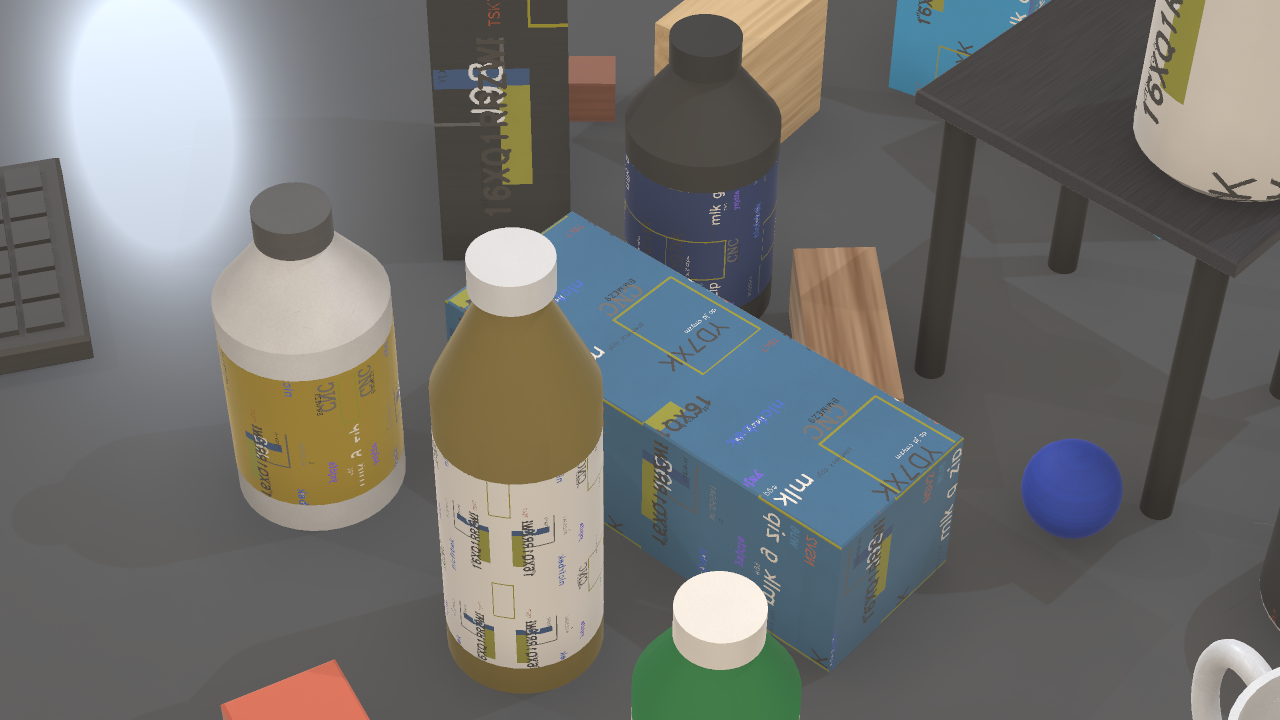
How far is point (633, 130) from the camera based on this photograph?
95.9 cm

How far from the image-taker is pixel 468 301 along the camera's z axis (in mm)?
921

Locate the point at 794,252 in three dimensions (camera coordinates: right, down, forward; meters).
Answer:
(0.067, -0.046, 0.998)

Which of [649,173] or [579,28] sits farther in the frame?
[579,28]

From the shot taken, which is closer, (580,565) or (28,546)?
(580,565)

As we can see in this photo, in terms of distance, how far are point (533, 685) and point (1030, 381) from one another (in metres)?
0.268

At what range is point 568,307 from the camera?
91.9cm

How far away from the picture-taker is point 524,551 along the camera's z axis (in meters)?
0.814

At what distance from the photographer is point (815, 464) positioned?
857mm

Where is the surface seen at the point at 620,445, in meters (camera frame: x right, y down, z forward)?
(-0.007, 0.033, 0.891)

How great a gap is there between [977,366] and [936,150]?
150 millimetres

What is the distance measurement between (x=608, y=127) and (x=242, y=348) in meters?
0.306

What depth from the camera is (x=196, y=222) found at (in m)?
1.066

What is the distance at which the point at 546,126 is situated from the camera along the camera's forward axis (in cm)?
99.7

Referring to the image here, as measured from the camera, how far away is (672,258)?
3.222 feet

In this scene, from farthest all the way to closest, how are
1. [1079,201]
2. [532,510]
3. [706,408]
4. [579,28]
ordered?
[579,28] → [1079,201] → [706,408] → [532,510]

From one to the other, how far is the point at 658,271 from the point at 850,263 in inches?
3.97

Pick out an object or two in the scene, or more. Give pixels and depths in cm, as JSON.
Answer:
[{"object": "bottle", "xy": [705, 165], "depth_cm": 94.5}, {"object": "ball", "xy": [1072, 488], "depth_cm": 90.1}]
